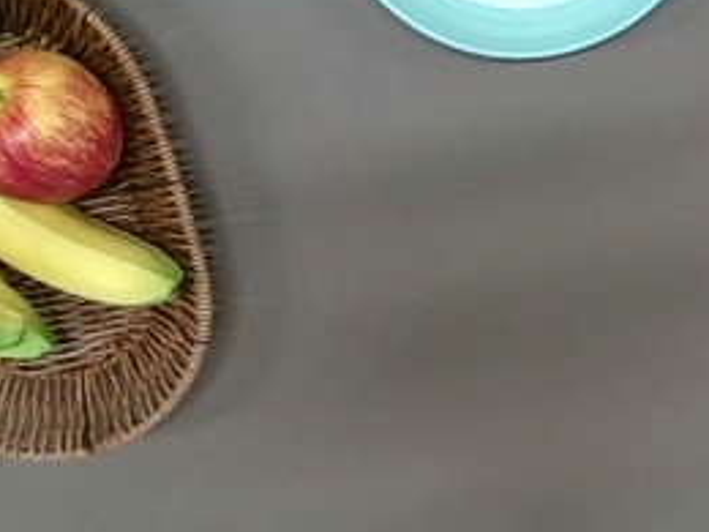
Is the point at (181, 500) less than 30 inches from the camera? Yes
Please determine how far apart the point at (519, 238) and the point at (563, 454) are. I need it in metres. Around 0.136 metres.
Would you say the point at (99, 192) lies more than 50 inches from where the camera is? No
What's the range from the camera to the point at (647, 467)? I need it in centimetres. Somewhere near 61.3 centimetres.
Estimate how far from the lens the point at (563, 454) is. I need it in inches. Approximately 24.3 inches.
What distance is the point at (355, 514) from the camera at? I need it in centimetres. Its depth is about 64.9 centimetres.
